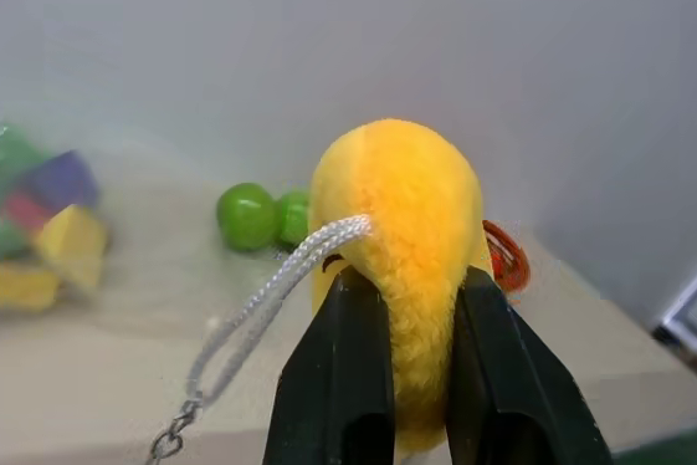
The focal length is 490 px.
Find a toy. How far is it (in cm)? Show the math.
Pixel: (393, 172)
Edge pixels: (394, 119), (410, 452)
Apparent size = √((410 - 394)² + (452 - 119)²) = 333 px
Actual size ≈ 5.8 cm
Distance from the camera = focal length × actual size / apparent size = 490 × 5.8 / 333 = 8.5 cm
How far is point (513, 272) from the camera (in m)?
0.66
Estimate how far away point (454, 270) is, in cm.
7.7
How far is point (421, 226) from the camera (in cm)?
7.7
